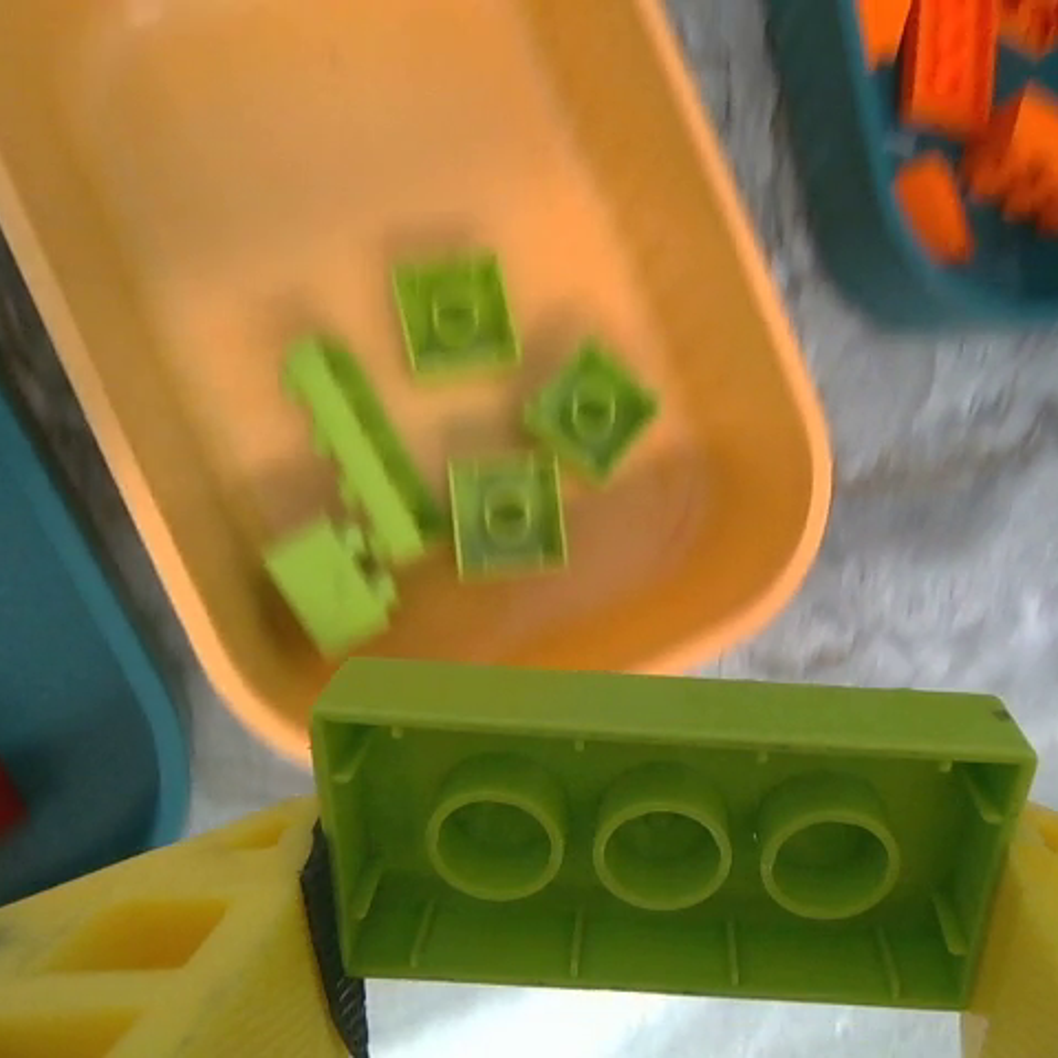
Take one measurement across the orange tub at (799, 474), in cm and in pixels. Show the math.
Actual size ≈ 16.6 cm
Opposite edges: (89, 425), (725, 163)
Size in pixels = √((725 - 89)² + (425 - 163)²) = 688 px
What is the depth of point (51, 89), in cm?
22.7
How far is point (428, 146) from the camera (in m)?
0.27
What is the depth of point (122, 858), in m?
0.23
